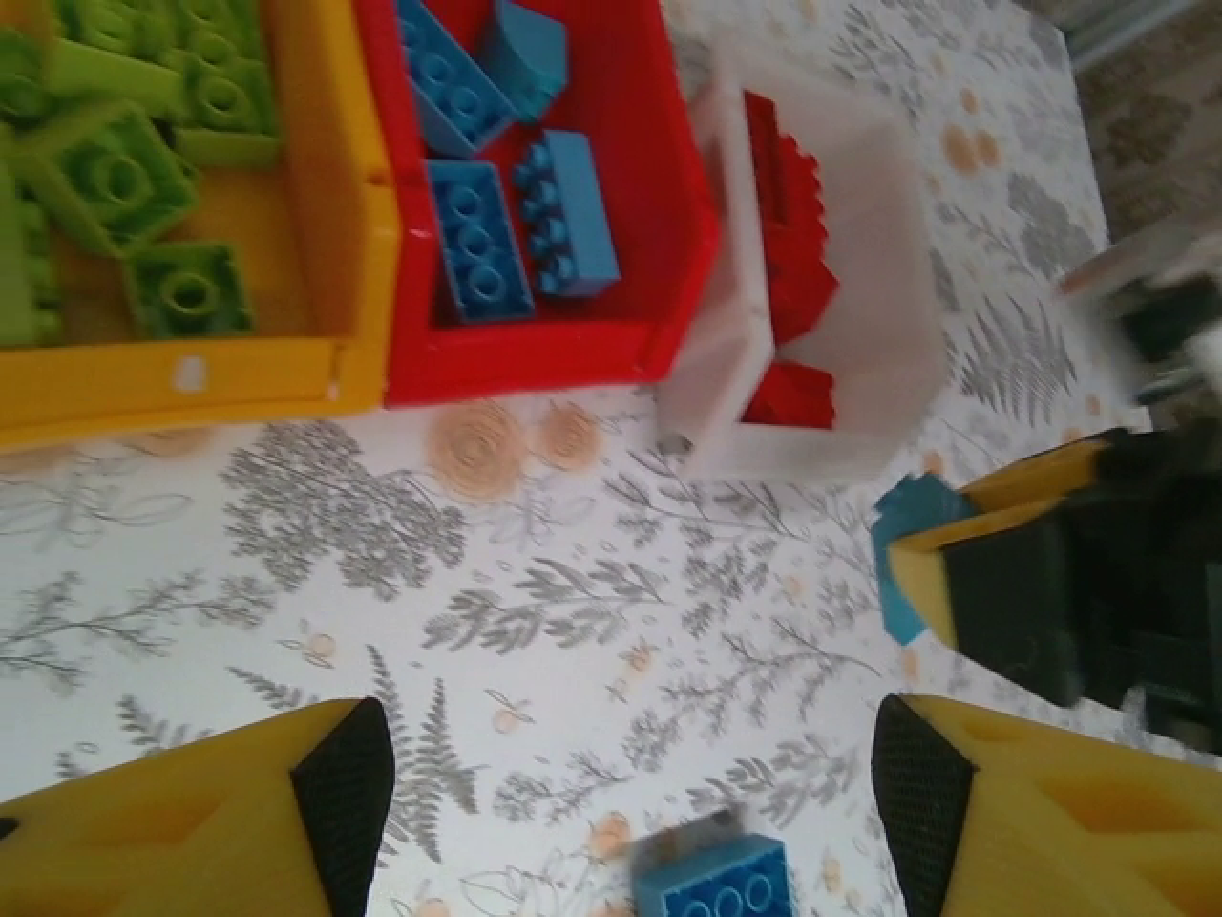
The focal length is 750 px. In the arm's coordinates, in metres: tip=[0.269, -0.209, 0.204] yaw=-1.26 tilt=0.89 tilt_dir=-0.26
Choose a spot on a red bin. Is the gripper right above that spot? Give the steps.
Red bin: at (678, 172)
Where the gripper would land: (319, 688)
Offset right in the picture: about 0.097 m
Offset up in the picture: about 0.184 m
Picture right, in the arm's axes = (cos(yaw), sin(yaw)) = (cos(-1.26), sin(-1.26)) = (0.306, -0.952)
Picture up, in the arm's axes = (-sin(yaw), cos(yaw)) = (0.952, 0.306)
Move = offset right * picture right + offset up * picture up = 0.097 * (0.306, -0.952) + 0.184 * (0.952, 0.306) = (0.205, -0.036) m
New position = tip + move = (0.269, -0.209) + (0.205, -0.036) = (0.474, -0.245) m
Distance to move = sqrt(0.205^2 + (-0.036)^2) = 0.208 m
Lined up (within 0.02 m)? 0.208 >= 0.02, so no
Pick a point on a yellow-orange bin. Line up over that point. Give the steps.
Yellow-orange bin: at (363, 209)
Where the gripper would land: (319, 688)
Offset right in the picture: about -0.015 m (as if seen from straight overhead; perspective puts the point's pixel right of the landing spot)
Offset up in the picture: about 0.131 m
Picture right, in the arm's axes = (cos(yaw), sin(yaw)) = (cos(-1.26), sin(-1.26)) = (0.306, -0.952)
Picture up, in the arm's axes = (-sin(yaw), cos(yaw)) = (0.952, 0.306)
Move = offset right * picture right + offset up * picture up = -0.015 * (0.306, -0.952) + 0.131 * (0.952, 0.306) = (0.120, 0.054) m
New position = tip + move = (0.269, -0.209) + (0.120, 0.054) = (0.389, -0.155) m
Distance to move = sqrt(0.120^2 + 0.054^2) = 0.132 m
Lined up to begin with (within 0.02 m)? 0.132 >= 0.02, so no
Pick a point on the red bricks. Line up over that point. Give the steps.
Red bricks: at (795, 209)
Where the gripper would land: (319, 688)
Offset right in the picture: about 0.173 m
Offset up in the picture: about 0.203 m
Picture right, in the arm's axes = (cos(yaw), sin(yaw)) = (cos(-1.26), sin(-1.26)) = (0.306, -0.952)
Picture up, in the arm's axes = (-sin(yaw), cos(yaw)) = (0.952, 0.306)
Move = offset right * picture right + offset up * picture up = 0.173 * (0.306, -0.952) + 0.203 * (0.952, 0.306) = (0.246, -0.103) m
New position = tip + move = (0.269, -0.209) + (0.246, -0.103) = (0.515, -0.312) m
Distance to move = sqrt(0.246^2 + (-0.103)^2) = 0.267 m
Lined up to begin with (within 0.02 m)? 0.267 >= 0.02, so no
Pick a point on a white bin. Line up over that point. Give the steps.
White bin: at (881, 363)
Where the gripper would land: (319, 688)
Offset right in the picture: about 0.244 m
Offset up in the picture: about 0.148 m
Picture right, in the arm's axes = (cos(yaw), sin(yaw)) = (cos(-1.26), sin(-1.26)) = (0.306, -0.952)
Picture up, in the arm's axes = (-sin(yaw), cos(yaw)) = (0.952, 0.306)
Move = offset right * picture right + offset up * picture up = 0.244 * (0.306, -0.952) + 0.148 * (0.952, 0.306) = (0.216, -0.187) m
New position = tip + move = (0.269, -0.209) + (0.216, -0.187) = (0.485, -0.396) m
Distance to move = sqrt(0.216^2 + (-0.187)^2) = 0.286 m
Lined up to begin with (within 0.02 m)? 0.286 >= 0.02, so no
